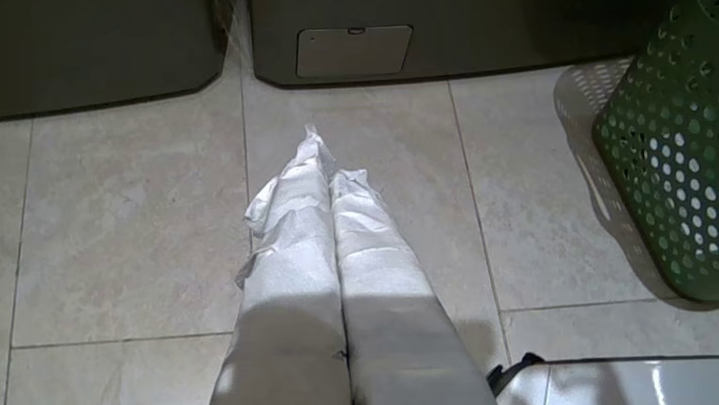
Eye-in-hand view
What depth does the camera see point (426,121) at, in inches? No need to be exact.
That's 40 inches.

Which one is farther, camera-wise: point (583,136) or point (516,387)?
Point (583,136) is the farther one.

How far away does point (519,371) sit from the point where this was shot, in inches? No need to be exact.
I'd say 24 inches.

If I'm looking through this camera, how far away is point (34,230), in inches? No need to be exact.
34 inches, roughly.

How far from the camera would you say point (47,330) is, in inches? No need to be exact.
Approximately 32 inches.

26 inches — is point (94,95) closer than that to the camera? Write 1 for yes and 0 for no.
0

